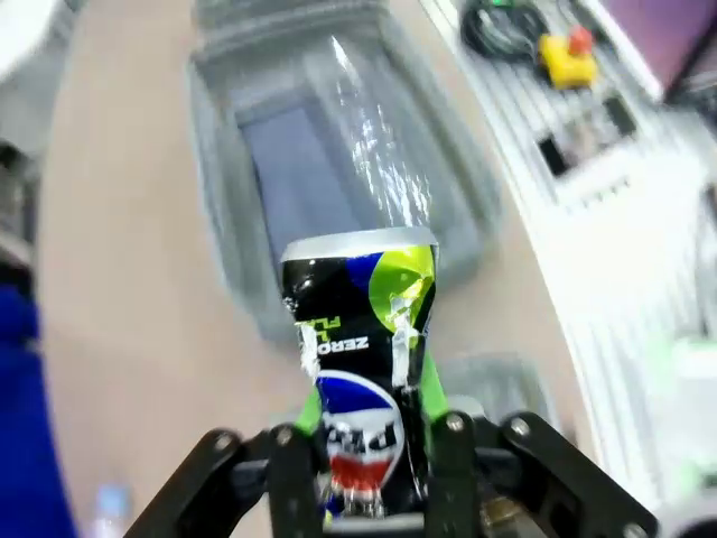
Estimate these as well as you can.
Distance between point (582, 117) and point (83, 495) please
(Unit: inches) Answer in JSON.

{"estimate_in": 32.0}

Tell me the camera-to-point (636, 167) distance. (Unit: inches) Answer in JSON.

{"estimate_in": 19.9}

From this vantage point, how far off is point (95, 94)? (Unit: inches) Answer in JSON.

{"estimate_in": 19.6}

